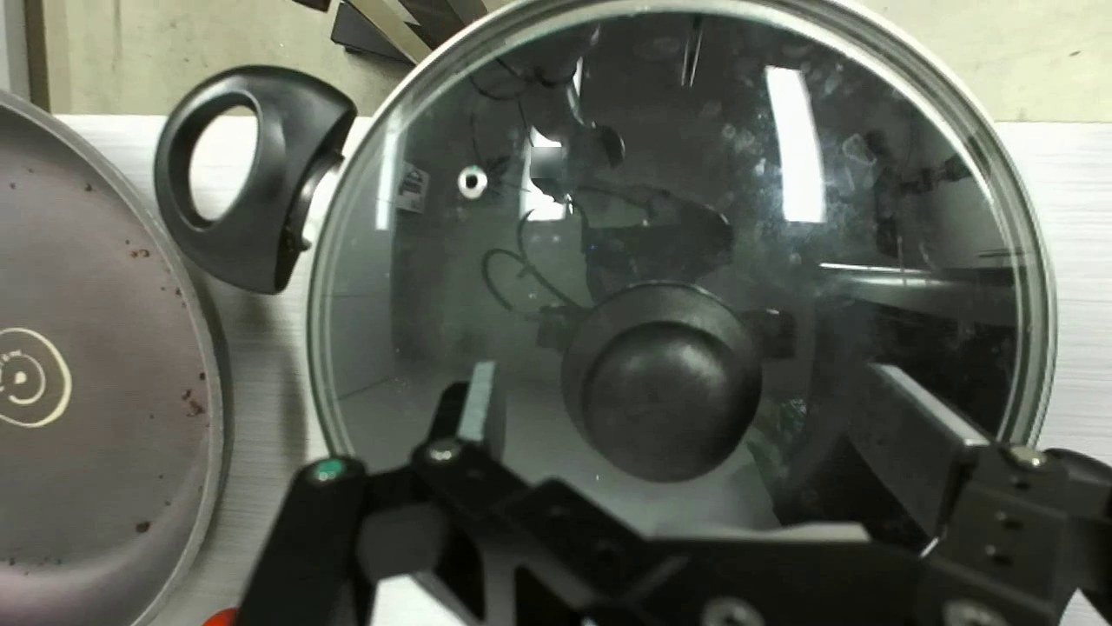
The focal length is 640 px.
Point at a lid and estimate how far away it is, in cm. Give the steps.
Position in the image: (797, 163)
Edge pixels: (320, 248), (1048, 281)
Apparent size = sqrt((1048 - 320)^2 + (281 - 248)^2) = 729 px
Physical size ≈ 23.6 cm
Depth = focal length * physical size / apparent size = 640 * 23.6 / 729 = 20.7 cm
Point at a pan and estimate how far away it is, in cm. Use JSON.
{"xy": [114, 450], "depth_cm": 36.9}
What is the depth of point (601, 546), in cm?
8.6
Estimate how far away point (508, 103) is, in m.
0.21
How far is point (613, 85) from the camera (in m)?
0.20
